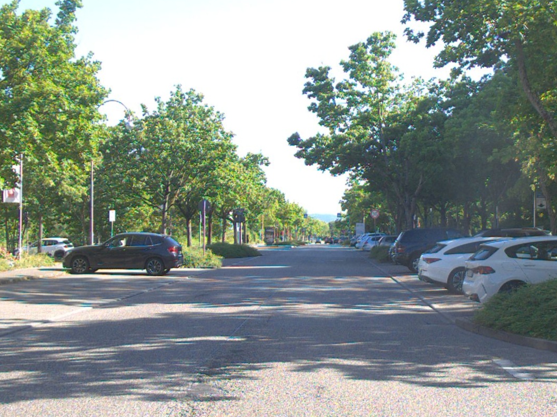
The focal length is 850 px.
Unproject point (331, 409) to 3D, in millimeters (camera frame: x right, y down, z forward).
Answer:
(473, 1728, 7610)

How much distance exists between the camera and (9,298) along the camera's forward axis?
21.4 metres

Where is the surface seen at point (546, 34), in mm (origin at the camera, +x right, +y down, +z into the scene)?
(4405, -2745, 13712)

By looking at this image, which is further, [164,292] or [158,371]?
[164,292]

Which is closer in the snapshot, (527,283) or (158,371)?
(158,371)

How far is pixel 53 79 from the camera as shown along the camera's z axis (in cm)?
2953

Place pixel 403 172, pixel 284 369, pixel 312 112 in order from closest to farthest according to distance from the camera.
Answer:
pixel 284 369 < pixel 312 112 < pixel 403 172

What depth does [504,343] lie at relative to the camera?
1253 cm

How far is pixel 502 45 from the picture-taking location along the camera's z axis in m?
14.5

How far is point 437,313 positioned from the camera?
17489mm

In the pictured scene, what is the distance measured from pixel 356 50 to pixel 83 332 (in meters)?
37.1

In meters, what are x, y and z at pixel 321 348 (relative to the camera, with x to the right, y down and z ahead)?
(0.59, 1.85, 11.69)

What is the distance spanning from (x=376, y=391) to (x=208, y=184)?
5743cm

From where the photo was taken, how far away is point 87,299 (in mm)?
21225

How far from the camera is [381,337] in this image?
517 inches

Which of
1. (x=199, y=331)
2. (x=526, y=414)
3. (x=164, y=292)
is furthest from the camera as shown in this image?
(x=164, y=292)

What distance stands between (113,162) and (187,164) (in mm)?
5832

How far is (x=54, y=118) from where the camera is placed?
29.7 meters

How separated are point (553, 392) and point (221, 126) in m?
55.9

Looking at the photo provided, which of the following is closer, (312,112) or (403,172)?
(312,112)

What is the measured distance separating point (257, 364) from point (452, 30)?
6759 mm

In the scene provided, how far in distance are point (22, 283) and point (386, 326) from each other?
15668mm

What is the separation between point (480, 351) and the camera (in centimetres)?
1150
